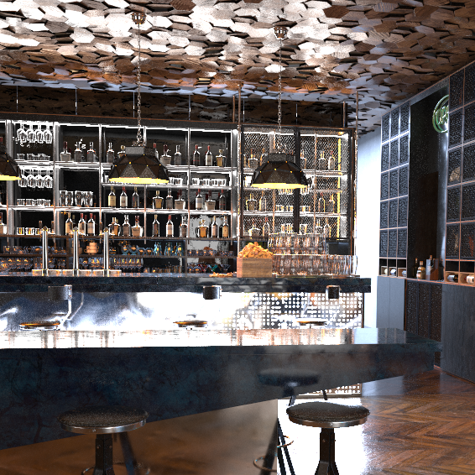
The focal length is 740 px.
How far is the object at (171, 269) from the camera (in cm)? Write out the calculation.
Edges: (156, 270), (183, 270)
Physical size: about 36.5 cm
Size in the image = 183 - 156 = 27 px
Depth = focal length * physical size / size in the image = 740 * 36.5 / 27 = 1000.4 cm
